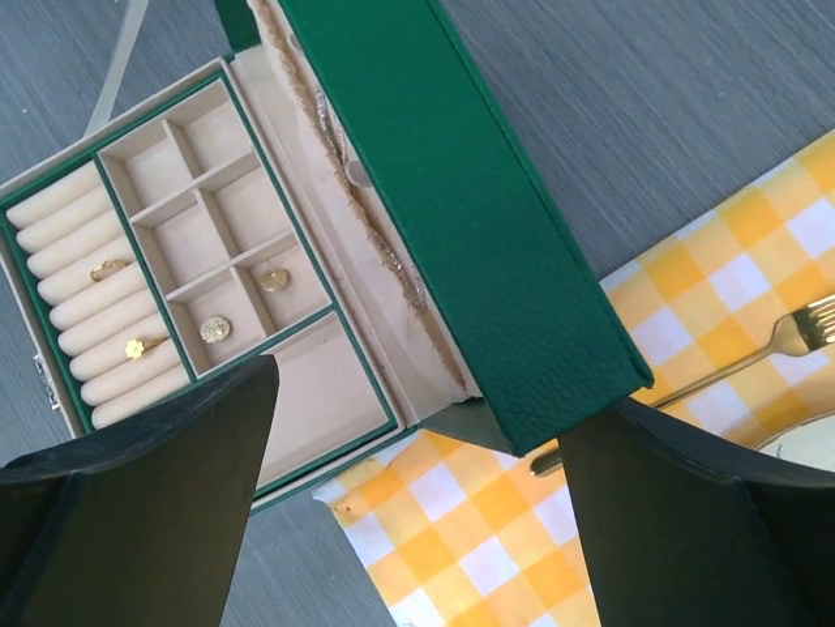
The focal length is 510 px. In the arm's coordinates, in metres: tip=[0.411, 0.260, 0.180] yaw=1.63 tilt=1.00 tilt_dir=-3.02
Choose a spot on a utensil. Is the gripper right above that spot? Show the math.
Utensil: at (804, 329)
Where the gripper would land: (429, 375)
Offset right in the picture ≈ 0.200 m
Offset up in the picture ≈ 0.024 m
Picture right, in the arm's axes = (cos(yaw), sin(yaw)) = (cos(1.63), sin(1.63)) = (-0.059, 0.998)
Picture up, in the arm's axes = (-sin(yaw), cos(yaw)) = (-0.998, -0.059)
Move = offset right × picture right + offset up × picture up = 0.200 × (-0.059, 0.998) + 0.024 × (-0.998, -0.059) = (-0.036, 0.198) m
Target = tip + move = (0.411, 0.260) + (-0.036, 0.198) = (0.375, 0.458) m
Length of the move = √((-0.036)² + 0.198²) = 0.201 m
Lined up (within 0.02 m)? 0.201 ≥ 0.02, so no
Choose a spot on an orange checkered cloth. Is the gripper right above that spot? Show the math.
Orange checkered cloth: at (465, 541)
Where the gripper would land: (429, 375)
Offset right in the picture ≈ 0.012 m
Offset up in the picture ≈ -0.095 m
Picture right, in the arm's axes = (cos(yaw), sin(yaw)) = (cos(1.63), sin(1.63)) = (-0.059, 0.998)
Picture up, in the arm's axes = (-sin(yaw), cos(yaw)) = (-0.998, -0.059)
Move = offset right × picture right + offset up × picture up = 0.012 × (-0.059, 0.998) + (-0.095) × (-0.998, -0.059) = (0.094, 0.018) m
Target = tip + move = (0.411, 0.260) + (0.094, 0.018) = (0.505, 0.278) m
Length of the move = √(0.094² + 0.018²) = 0.096 m
Lined up (within 0.02 m)? 0.096 ≥ 0.02, so no
